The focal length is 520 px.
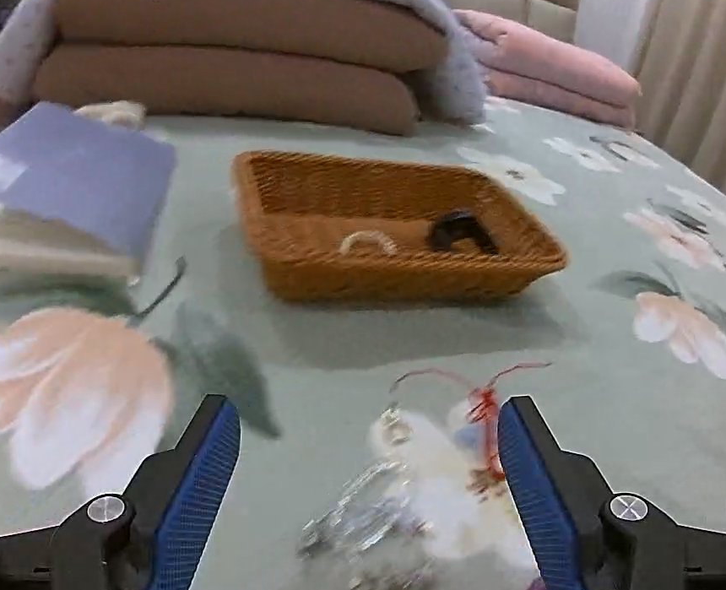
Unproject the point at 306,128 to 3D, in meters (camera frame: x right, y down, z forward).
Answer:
(-0.088, -0.255, 0.772)

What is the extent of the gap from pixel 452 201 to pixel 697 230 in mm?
619

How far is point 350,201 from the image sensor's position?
0.536 m

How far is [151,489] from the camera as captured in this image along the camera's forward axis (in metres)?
0.080

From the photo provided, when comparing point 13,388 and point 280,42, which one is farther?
point 280,42

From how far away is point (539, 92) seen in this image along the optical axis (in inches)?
57.44

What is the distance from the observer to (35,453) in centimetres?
24.6

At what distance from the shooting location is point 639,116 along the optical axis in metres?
2.176

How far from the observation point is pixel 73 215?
37.0 centimetres

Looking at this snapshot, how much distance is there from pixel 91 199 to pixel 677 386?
56.5 cm

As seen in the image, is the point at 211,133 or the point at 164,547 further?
the point at 211,133

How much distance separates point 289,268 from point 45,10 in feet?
1.883

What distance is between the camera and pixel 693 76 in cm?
179.9

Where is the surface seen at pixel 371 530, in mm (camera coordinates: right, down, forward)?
(4, 130, 267)

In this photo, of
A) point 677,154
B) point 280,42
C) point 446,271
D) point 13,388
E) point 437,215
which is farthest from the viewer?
point 677,154

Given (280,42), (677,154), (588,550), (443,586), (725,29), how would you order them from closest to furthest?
(588,550) < (443,586) < (280,42) < (725,29) < (677,154)

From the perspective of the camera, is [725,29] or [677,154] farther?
[677,154]

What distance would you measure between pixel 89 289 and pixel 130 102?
0.418 meters

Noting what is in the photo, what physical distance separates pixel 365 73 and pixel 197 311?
570 millimetres

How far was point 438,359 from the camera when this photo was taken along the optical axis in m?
0.399

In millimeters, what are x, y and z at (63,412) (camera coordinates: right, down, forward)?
(-182, 73, 275)

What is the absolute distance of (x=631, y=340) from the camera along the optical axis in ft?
1.583

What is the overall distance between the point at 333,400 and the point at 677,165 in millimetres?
1494
